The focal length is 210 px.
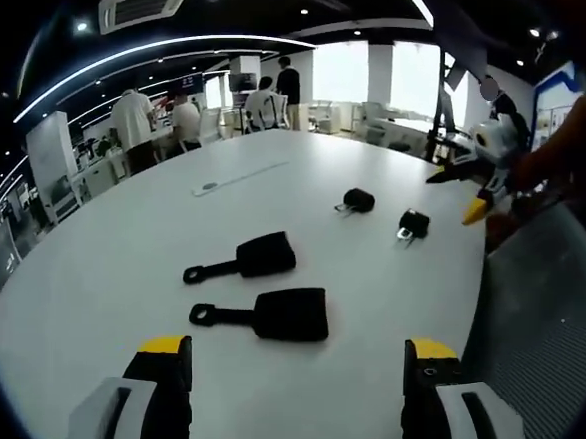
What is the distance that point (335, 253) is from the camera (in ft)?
0.960

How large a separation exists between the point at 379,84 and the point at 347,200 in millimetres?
4611

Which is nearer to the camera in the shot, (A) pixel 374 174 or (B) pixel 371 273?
(B) pixel 371 273

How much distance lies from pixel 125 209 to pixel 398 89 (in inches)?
185.50

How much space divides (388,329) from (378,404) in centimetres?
8.4

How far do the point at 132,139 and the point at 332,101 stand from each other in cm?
419.0

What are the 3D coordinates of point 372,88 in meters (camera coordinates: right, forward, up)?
(1.681, 3.720, 2.874)

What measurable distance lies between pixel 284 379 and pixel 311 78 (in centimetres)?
571.5

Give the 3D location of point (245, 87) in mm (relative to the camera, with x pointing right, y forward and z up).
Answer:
(-838, 3187, 2371)

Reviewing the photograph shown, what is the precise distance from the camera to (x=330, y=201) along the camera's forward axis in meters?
0.418

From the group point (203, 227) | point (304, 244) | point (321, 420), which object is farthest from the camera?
point (203, 227)

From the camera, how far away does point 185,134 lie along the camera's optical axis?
2.328m

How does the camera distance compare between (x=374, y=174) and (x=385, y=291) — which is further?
(x=374, y=174)

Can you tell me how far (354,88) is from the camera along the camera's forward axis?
394.9cm

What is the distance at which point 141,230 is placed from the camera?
37.5cm

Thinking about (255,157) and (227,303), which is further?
(255,157)

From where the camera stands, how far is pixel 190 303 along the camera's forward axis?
0.227m

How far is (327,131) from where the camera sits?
3939 mm

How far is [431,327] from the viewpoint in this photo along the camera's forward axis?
0.179 meters

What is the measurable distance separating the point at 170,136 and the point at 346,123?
334.5 cm

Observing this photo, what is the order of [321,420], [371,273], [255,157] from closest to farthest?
[321,420], [371,273], [255,157]

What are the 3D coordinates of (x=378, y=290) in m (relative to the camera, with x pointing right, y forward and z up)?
(0.105, 0.233, -0.085)

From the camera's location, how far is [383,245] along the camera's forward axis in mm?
301
